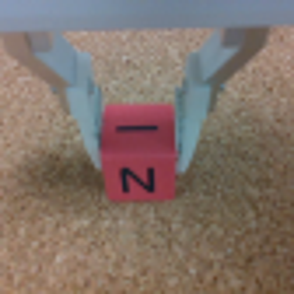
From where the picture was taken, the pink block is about 16 centimeters away.
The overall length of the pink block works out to 4 centimeters.
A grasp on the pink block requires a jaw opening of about 3 centimeters.
